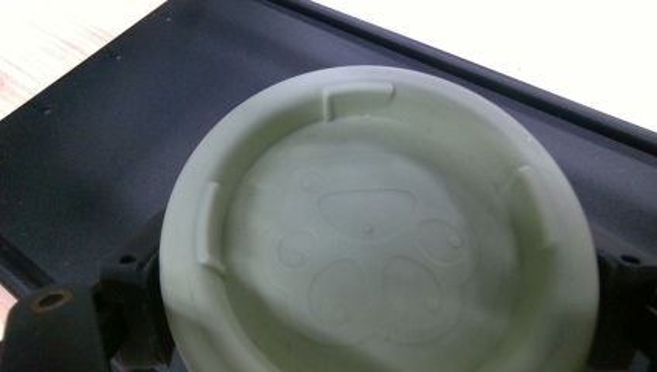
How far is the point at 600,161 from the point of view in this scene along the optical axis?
0.494ft

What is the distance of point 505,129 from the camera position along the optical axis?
0.214 feet

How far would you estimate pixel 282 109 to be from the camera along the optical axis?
0.234 feet

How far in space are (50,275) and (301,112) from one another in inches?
5.18

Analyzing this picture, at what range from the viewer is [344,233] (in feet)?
0.212

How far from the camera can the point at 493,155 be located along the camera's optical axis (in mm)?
66

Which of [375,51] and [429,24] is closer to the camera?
[375,51]

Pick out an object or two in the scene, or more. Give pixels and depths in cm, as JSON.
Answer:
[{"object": "lid", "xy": [371, 233], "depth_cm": 6.5}]

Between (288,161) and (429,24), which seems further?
(429,24)

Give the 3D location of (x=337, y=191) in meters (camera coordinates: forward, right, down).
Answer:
(0.068, 0.002, 0.001)

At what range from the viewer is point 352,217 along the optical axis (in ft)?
0.216

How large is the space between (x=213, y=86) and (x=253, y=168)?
126mm

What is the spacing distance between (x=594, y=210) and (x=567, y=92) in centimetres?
8.1

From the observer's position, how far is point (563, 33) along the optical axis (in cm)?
21.0

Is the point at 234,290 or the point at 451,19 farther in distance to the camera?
the point at 451,19

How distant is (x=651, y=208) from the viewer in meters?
0.140

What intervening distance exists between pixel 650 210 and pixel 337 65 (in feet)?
0.510

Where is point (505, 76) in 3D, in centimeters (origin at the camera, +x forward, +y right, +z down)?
(16.8, 8.9, -5.5)
